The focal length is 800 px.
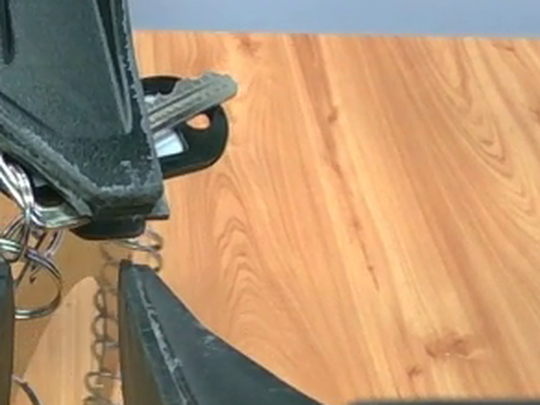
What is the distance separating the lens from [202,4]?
72.0cm

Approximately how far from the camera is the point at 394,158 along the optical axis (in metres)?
0.61

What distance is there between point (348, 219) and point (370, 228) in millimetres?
15

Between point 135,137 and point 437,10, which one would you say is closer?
point 135,137

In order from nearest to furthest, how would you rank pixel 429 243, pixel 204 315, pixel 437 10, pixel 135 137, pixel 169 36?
pixel 135 137
pixel 204 315
pixel 429 243
pixel 169 36
pixel 437 10

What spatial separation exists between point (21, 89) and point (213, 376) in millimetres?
69

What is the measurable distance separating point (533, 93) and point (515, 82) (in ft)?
0.06

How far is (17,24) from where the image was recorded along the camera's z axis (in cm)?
13.9

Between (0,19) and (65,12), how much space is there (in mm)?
13

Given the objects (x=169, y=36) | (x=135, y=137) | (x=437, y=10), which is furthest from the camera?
(x=437, y=10)

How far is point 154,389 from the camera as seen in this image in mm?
93

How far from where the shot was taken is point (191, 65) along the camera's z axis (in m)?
0.66

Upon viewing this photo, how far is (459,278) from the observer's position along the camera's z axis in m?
0.54

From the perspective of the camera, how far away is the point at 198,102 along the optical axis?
154mm

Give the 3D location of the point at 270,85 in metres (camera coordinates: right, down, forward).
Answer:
(-0.002, -0.093, 0.652)

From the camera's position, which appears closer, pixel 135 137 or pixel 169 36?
pixel 135 137

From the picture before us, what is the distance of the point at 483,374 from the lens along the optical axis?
1.624ft

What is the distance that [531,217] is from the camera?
595mm

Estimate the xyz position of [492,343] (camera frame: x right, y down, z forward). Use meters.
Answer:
(0.126, 0.082, 0.512)

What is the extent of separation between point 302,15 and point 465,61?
0.471 ft

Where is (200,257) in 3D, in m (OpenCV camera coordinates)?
(-0.046, 0.036, 0.515)

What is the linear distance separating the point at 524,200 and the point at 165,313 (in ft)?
1.73

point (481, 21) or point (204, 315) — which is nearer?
point (204, 315)
